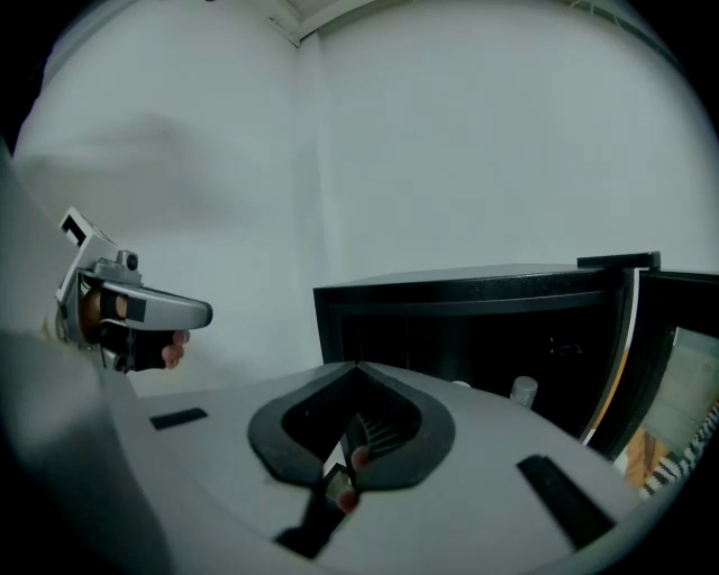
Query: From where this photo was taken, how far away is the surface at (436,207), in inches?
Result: 17.2 in
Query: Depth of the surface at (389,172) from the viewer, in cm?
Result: 47.9 cm
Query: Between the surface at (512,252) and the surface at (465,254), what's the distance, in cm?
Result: 13.3 cm
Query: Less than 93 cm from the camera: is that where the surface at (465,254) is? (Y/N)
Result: Y
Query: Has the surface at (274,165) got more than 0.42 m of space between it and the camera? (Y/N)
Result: Y
